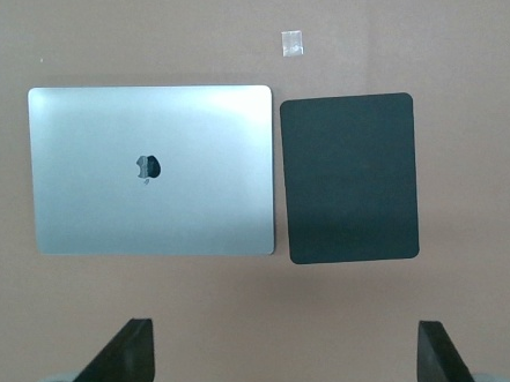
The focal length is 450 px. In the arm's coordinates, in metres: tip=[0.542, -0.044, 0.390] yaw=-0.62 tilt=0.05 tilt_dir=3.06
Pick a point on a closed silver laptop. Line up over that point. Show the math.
Closed silver laptop: pixel (150, 171)
Where the gripper would land: (320, 176)
Offset right in the image ≈ -0.211 m
Offset up in the image ≈ 0.009 m
Image right, in the arm's axes = (cos(yaw), sin(yaw)) = (cos(-0.62), sin(-0.62)) = (0.814, -0.581)
Image up, in the arm's axes = (-sin(yaw), cos(yaw)) = (0.581, 0.814)
Move = offset right × image right + offset up × image up = -0.211 × (0.814, -0.581) + 0.009 × (0.581, 0.814) = (-0.167, 0.130) m
Goal = tip + move = (0.542, -0.044) + (-0.167, 0.130) = (0.375, 0.086) m
Length of the move = √((-0.167)² + 0.130²) = 0.212 m
Lined up before moving (within 0.02 m)? 0.212 ≥ 0.02, so no
